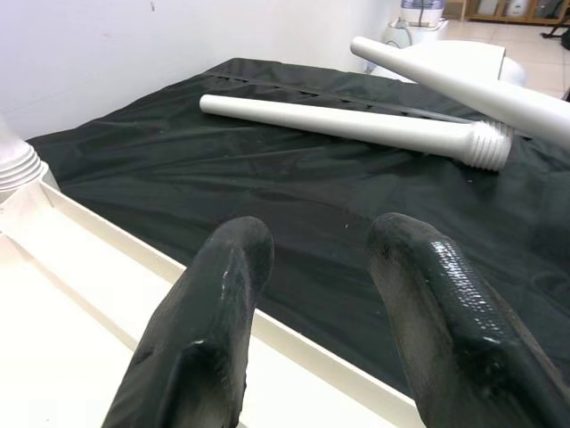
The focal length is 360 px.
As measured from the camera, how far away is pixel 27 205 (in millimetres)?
360

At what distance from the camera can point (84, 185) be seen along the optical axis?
1.502 feet

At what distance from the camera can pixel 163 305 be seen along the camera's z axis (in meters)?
0.067

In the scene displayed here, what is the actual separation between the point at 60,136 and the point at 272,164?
0.324 metres

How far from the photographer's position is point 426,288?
66 mm

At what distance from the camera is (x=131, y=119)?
608 millimetres

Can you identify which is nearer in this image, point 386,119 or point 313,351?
point 313,351

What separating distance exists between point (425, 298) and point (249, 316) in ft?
0.125

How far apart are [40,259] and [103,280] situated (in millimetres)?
74

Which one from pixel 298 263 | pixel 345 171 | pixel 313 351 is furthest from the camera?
pixel 345 171

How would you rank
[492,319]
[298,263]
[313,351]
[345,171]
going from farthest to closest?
[345,171] > [298,263] > [313,351] > [492,319]

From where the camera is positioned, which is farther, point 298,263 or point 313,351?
point 298,263

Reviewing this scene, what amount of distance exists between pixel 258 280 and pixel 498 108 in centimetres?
41.8

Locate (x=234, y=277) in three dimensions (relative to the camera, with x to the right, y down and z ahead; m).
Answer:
(-0.010, 0.012, 0.069)

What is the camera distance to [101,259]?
1.054 ft

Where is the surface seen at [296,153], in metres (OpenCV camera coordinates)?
(0.011, -0.082, 0.497)

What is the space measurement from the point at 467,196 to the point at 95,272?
0.389 meters

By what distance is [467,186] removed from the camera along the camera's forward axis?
1.386 ft

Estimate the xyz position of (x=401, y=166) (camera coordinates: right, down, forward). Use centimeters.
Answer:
(14.7, -6.1, 46.8)

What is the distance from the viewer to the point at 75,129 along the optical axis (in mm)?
546

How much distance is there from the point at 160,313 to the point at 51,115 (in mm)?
575

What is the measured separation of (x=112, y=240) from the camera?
332 mm
